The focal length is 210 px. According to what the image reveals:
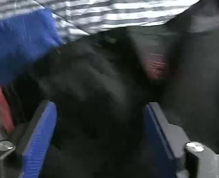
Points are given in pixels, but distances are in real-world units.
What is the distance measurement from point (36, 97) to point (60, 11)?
16.4 cm

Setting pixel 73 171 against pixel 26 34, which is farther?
pixel 26 34

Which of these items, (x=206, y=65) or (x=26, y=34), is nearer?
(x=206, y=65)

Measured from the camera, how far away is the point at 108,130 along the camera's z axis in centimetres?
22.7

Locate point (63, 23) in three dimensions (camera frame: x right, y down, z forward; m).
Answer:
(-0.072, -0.100, 0.309)

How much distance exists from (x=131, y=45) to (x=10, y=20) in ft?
0.604

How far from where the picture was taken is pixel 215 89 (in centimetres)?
20.1

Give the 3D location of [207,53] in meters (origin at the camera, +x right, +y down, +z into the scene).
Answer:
(0.108, -0.034, 0.211)

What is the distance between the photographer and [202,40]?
22.4 cm

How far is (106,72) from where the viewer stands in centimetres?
25.1

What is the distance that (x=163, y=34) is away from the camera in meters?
0.278

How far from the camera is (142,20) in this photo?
0.990 feet

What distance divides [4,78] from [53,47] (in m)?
0.078

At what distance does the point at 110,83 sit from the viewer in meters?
0.249

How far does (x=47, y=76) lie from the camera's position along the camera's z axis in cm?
24.0

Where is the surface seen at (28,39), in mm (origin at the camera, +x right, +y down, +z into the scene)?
(-109, -63, 263)

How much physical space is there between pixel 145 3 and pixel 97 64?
14.4cm

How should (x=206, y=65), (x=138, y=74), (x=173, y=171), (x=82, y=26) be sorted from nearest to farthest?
(x=173, y=171)
(x=206, y=65)
(x=138, y=74)
(x=82, y=26)

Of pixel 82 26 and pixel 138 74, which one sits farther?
pixel 82 26

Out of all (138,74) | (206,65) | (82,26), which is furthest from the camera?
(82,26)

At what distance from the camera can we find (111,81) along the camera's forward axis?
24.9 centimetres

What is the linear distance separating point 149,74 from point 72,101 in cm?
9.7

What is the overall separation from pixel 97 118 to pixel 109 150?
3.9cm
